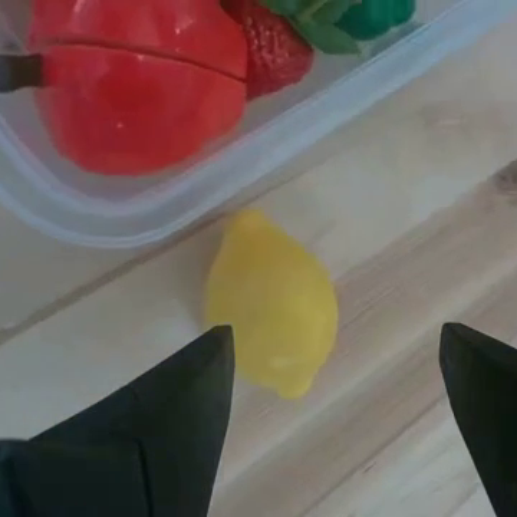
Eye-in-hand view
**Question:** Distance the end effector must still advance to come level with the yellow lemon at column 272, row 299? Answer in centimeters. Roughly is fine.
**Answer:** Approx. 3 cm

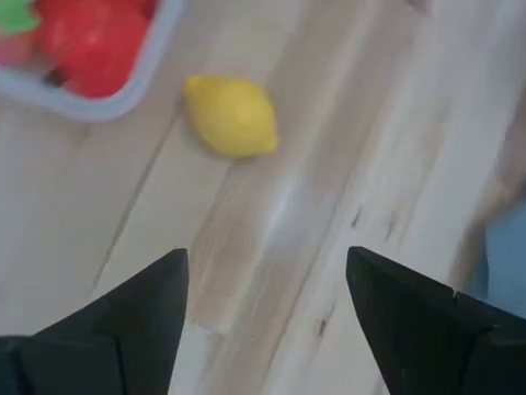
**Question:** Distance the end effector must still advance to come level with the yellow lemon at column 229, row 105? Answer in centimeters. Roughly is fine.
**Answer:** Approx. 10 cm

